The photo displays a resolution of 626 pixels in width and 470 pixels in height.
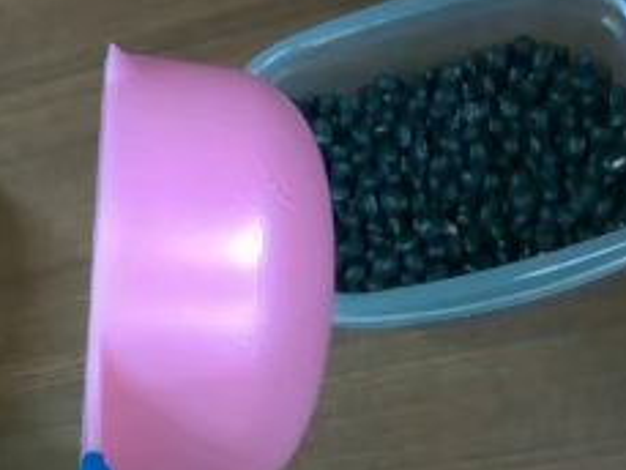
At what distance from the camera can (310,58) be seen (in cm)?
35.6

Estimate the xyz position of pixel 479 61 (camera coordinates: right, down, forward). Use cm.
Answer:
(6.3, -6.9, 38.0)

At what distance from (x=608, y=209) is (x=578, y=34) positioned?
72mm

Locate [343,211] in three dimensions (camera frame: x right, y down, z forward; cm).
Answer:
(1.0, -0.9, 35.0)

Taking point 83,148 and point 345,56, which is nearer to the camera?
point 345,56

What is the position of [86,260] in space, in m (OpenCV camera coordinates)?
(-0.105, 0.012, 0.402)

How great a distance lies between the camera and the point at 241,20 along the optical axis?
0.442m

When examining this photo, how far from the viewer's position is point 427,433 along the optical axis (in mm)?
377

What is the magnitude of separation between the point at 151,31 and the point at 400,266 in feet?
0.615

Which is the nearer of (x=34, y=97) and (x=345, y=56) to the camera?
(x=345, y=56)

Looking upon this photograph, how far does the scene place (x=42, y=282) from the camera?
39.9 centimetres

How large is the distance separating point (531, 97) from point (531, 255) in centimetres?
6.4

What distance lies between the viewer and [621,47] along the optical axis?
36.1 cm

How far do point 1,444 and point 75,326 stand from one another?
62 mm

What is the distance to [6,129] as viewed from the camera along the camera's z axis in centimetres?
42.5

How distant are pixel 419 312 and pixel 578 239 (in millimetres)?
68

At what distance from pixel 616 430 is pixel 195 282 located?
308mm

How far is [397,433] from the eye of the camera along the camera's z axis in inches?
14.85

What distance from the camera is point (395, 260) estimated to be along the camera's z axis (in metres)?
0.342

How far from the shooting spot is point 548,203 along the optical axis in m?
0.355
